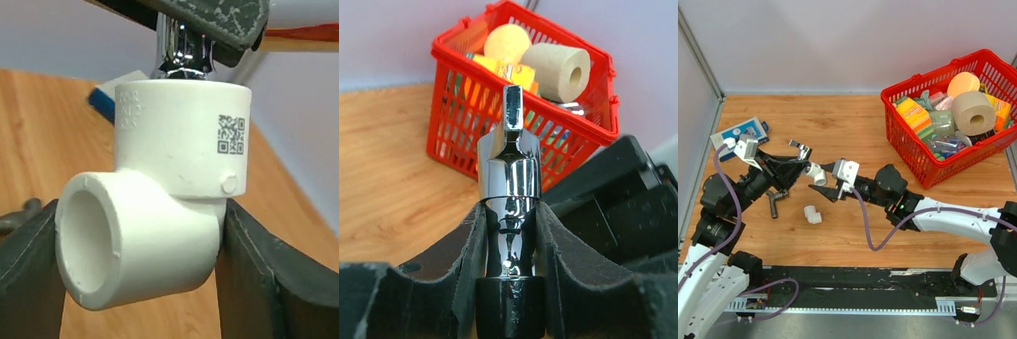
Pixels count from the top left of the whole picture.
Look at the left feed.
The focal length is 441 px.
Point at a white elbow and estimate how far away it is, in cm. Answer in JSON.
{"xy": [166, 176], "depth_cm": 11.4}
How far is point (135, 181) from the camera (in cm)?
11.4
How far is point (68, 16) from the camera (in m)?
0.645
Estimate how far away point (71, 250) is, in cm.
12.2
